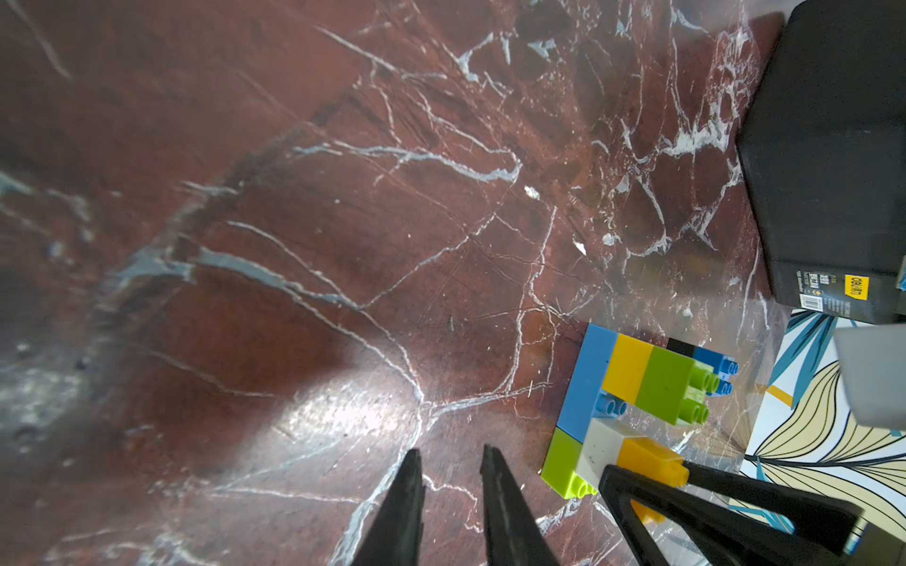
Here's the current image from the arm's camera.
The up/down move of the end effector in its own frame that lines it up with the lime green brick located at column 558, row 472 is 0.09 m down.
The horizontal offset in the image from the tool tip to the lime green brick located at column 558, row 472 is 0.06 m right.
Ignoring sideways offset, the small blue brick located at column 599, row 343 is ahead of the fingertips along the tool axis by 0.09 m.
The side of the gripper that the small blue brick located at column 599, row 343 is on is the right.
